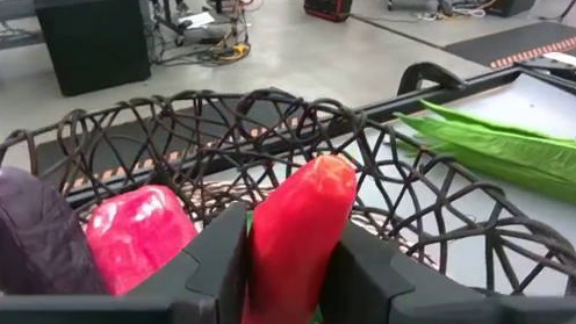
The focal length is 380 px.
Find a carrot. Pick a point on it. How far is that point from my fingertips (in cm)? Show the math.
Where the fingertips would meet: pixel (278, 219), depth ≈ 11.0 cm
Carrot: pixel (293, 244), depth ≈ 7.9 cm
Ahead = object depth − fingertip depth = 7.9 − 11.0 = -3.1 cm
Right of the fingertips ≈ 0.0 cm
Down from the fingertips ≈ 0.0 cm
Straight-line distance = √(ahead² + right² + down²) = √((-3.1)² + 0.0² + 0.0²) = 3.1 cm
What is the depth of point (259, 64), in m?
2.73
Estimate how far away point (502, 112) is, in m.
0.47
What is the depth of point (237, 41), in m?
3.07
